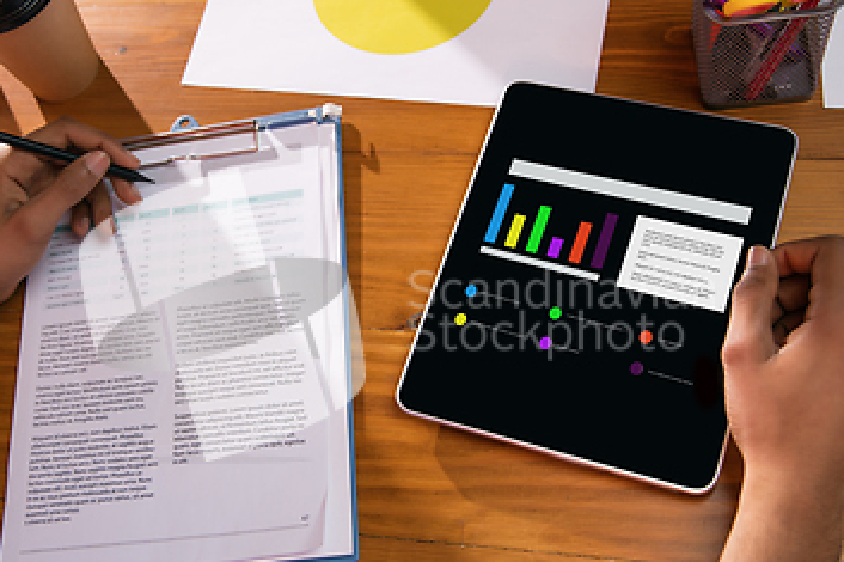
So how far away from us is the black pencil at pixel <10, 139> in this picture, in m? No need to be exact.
Around 0.61 meters.
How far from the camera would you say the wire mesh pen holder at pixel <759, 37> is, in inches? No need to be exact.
It's about 22 inches away.
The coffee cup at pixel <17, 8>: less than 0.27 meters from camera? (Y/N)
N.
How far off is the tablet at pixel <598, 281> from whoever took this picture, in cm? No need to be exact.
Somewhere near 55 centimeters.
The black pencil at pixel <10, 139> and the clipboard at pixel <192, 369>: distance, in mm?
Approximately 193 millimeters.
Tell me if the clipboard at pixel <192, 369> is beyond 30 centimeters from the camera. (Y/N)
Y.
